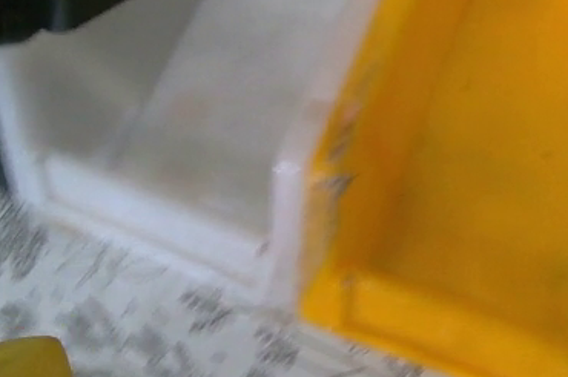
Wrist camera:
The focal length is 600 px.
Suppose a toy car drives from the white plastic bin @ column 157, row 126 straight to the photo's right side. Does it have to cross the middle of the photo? Yes
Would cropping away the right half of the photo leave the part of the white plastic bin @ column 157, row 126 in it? Yes
